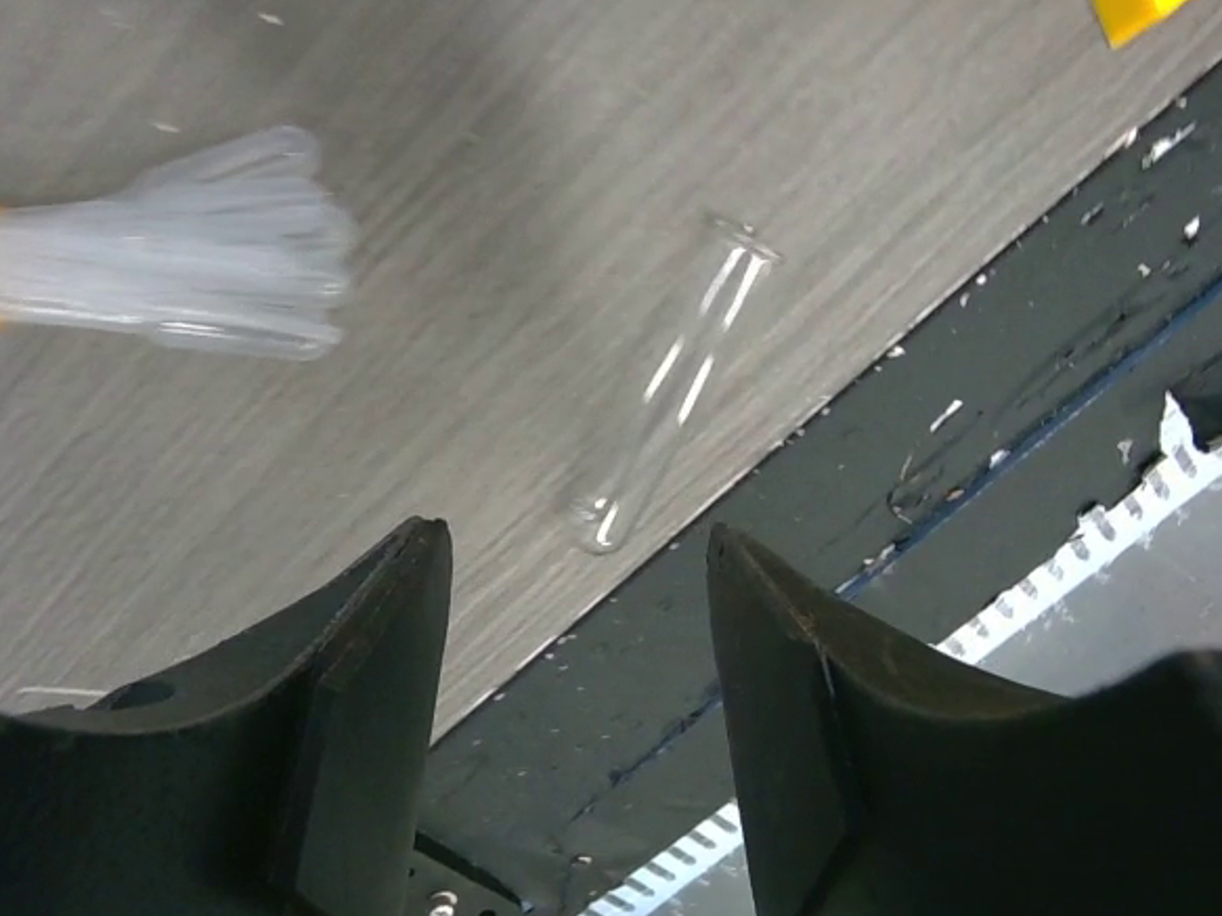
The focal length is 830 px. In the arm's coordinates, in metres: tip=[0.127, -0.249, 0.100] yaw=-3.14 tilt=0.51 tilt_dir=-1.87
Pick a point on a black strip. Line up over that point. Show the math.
Black strip: pixel (577, 774)
Where the gripper would land: (527, 386)
Gap right in the picture ≈ 0.015 m
Gap up in the picture ≈ -0.147 m
Picture right, in the arm's axes = (cos(yaw), sin(yaw)) = (cos(-3.14), sin(-3.14)) = (-1.000, -0.002)
Picture up, in the arm's axes = (-sin(yaw), cos(yaw)) = (0.002, -1.000)
Move = gap right × picture right + gap up × picture up = 0.015 × (-1.000, -0.002) + (-0.147) × (0.002, -1.000) = (-0.015, 0.147) m
Goal = tip + move = (0.127, -0.249) + (-0.015, 0.147) = (0.112, -0.102) m
Length of the move = √((-0.015)² + 0.147²) = 0.148 m
Lined up before moving (within 0.02 m)? 0.148 ≥ 0.02, so no
